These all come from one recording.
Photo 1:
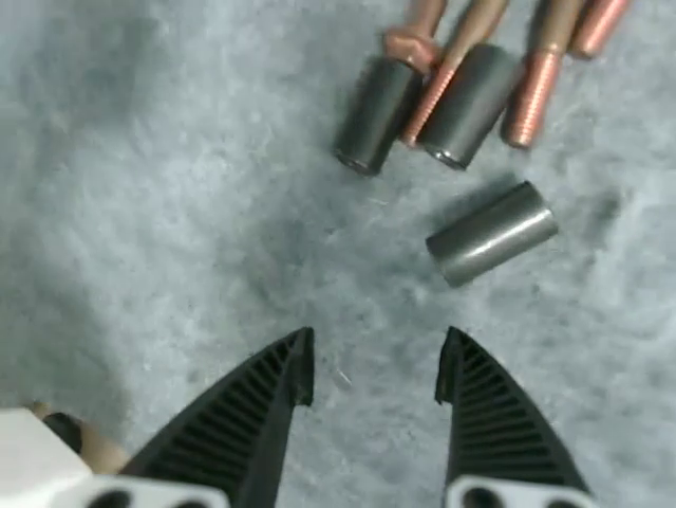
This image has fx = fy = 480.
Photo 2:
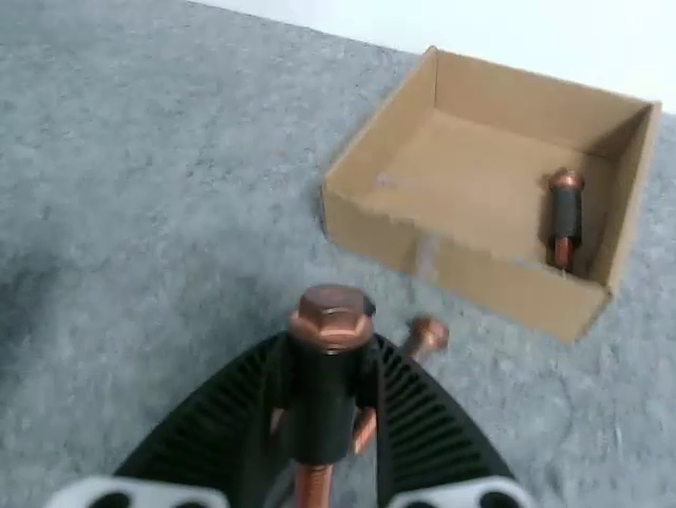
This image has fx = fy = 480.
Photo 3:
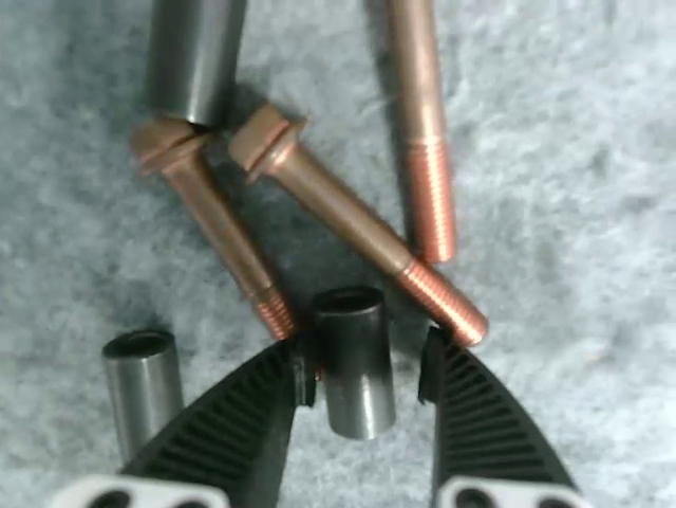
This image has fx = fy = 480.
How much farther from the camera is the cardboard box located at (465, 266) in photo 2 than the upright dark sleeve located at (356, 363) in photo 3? 13.3 cm
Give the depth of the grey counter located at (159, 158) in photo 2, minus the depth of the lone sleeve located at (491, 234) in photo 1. 21.5 cm
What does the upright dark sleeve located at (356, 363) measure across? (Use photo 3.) about 1.6 cm
